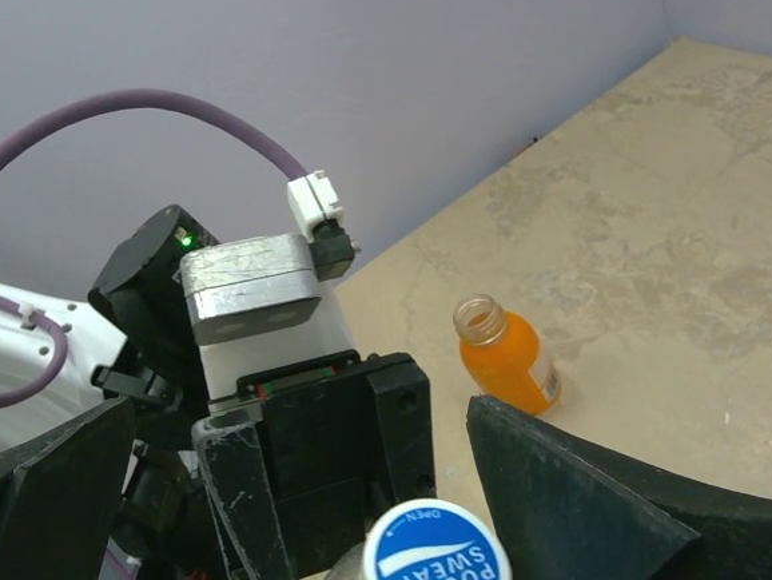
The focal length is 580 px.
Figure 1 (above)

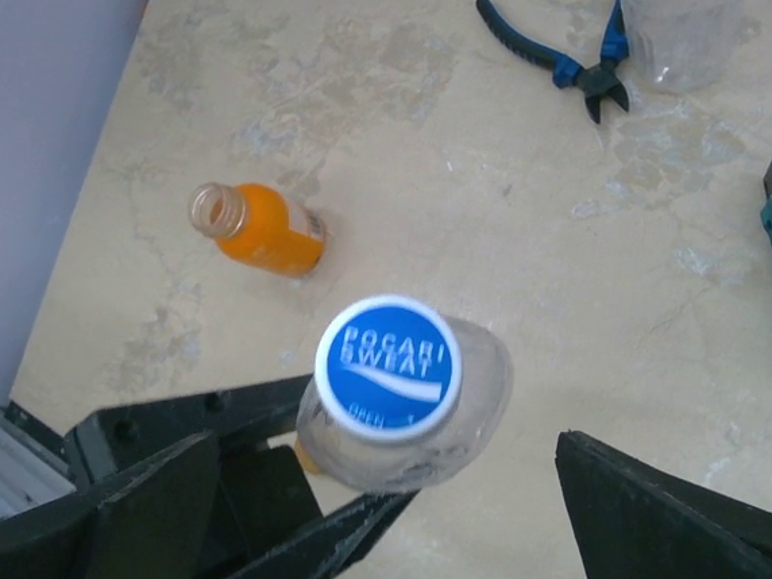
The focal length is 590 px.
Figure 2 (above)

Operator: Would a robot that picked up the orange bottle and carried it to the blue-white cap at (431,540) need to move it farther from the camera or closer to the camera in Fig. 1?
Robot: Closer.
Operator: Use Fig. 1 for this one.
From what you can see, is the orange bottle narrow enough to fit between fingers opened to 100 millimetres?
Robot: Yes.
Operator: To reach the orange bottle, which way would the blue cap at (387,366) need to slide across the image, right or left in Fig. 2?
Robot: Left.
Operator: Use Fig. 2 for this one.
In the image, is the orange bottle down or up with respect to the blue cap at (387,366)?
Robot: Up.
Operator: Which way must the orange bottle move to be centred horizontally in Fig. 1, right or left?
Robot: Left.
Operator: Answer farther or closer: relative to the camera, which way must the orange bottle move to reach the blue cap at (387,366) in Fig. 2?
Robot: Closer.
